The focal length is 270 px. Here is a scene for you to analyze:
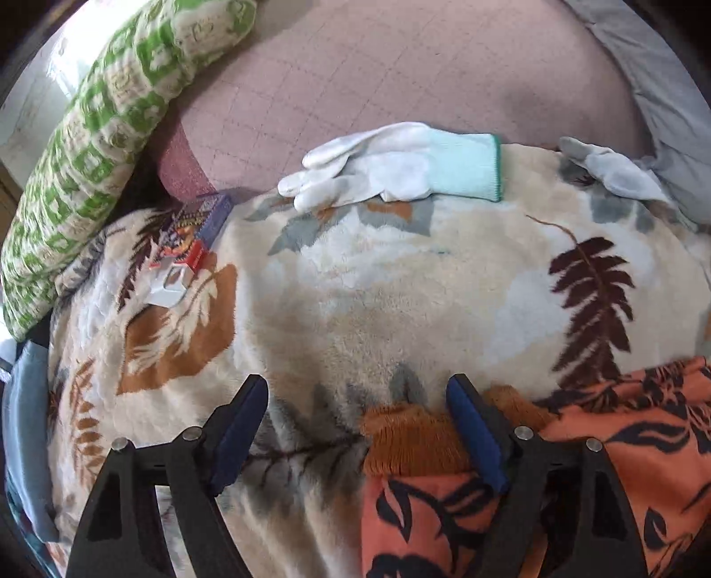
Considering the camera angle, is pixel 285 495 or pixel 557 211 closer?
pixel 285 495

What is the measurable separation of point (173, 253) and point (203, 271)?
0.046 m

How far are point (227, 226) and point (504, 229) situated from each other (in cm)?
21.8

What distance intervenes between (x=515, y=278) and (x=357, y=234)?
0.338 feet

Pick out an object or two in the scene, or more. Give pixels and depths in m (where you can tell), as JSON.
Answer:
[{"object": "mint cuff", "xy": [465, 166], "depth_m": 0.163}, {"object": "small printed box", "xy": [191, 240], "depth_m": 0.205}, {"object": "green patterned pillow", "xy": [111, 134]}, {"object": "pink mattress", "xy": [400, 67]}, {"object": "cream leaf-patterned blanket", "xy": [356, 289], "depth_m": 0.156}]

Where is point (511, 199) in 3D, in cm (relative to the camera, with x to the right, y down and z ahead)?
(11.1, -7.5, 15.9)

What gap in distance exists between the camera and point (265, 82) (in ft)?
0.522

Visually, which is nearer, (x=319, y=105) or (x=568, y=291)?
(x=568, y=291)

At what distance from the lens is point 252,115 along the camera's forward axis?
0.179 metres

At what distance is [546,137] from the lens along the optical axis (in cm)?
16.1

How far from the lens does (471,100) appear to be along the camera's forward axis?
0.515 ft

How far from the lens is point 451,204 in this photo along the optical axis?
0.167 metres

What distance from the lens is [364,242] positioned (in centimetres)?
17.2

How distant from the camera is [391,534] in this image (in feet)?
0.218

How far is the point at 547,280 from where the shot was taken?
0.126 m

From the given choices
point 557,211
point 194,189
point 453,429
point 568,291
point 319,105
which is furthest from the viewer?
point 194,189

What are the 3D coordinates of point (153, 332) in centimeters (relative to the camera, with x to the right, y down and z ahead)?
(-16.6, 2.2, 18.0)
